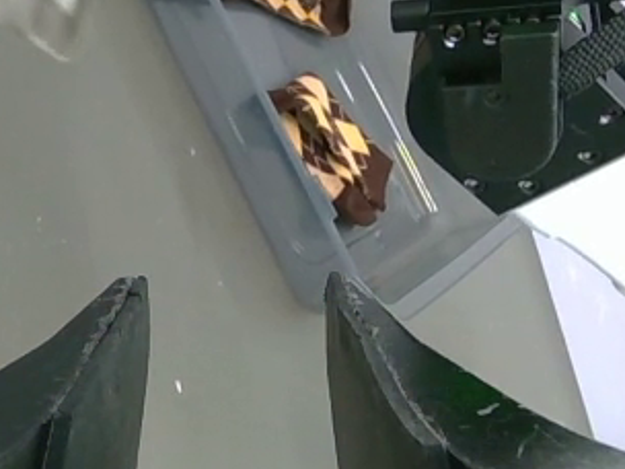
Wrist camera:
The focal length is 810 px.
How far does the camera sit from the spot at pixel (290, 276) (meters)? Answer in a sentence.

The spot at pixel (290, 276) is at a depth of 0.641 m.

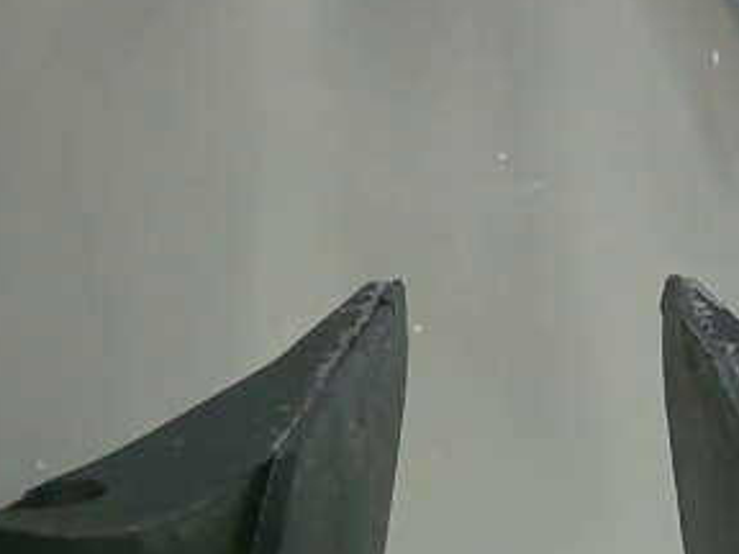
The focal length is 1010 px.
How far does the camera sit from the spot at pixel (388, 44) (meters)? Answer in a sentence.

The spot at pixel (388, 44) is at a depth of 0.454 m.

